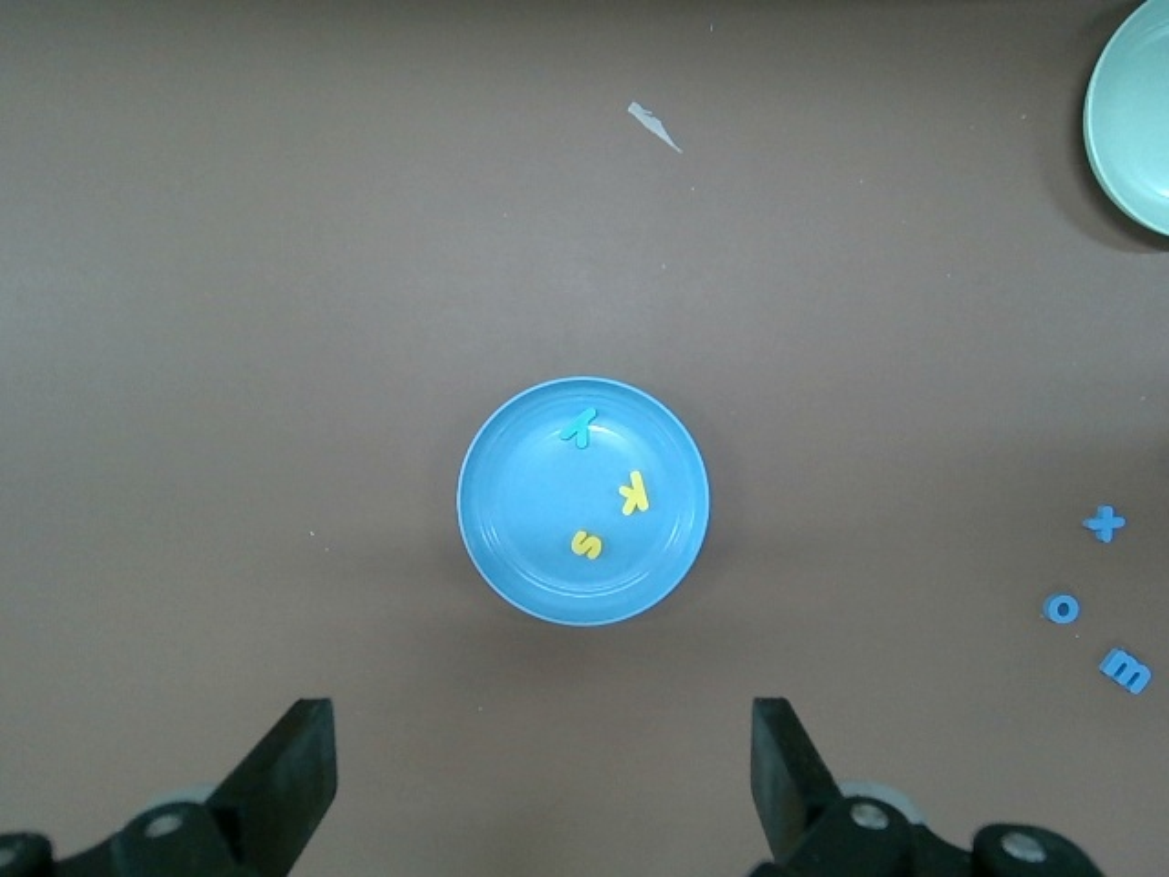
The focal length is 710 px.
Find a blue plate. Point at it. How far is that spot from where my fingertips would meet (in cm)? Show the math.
Where the fingertips would meet: pixel (545, 714), depth ≈ 16.4 cm
Blue plate: pixel (581, 479), depth ≈ 57.4 cm
Ahead = object depth - fingertip depth = 57.4 - 16.4 = 41.0 cm
Right of the fingertips ≈ 0.4 cm
Down from the fingertips ≈ -3.5 cm
Straight-line distance = √(ahead² + right² + down²) = √(41.0² + 0.4² + (-3.5)²) = 41.2 cm
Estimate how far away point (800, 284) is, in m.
0.569
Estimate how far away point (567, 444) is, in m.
0.571
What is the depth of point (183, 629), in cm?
58.7
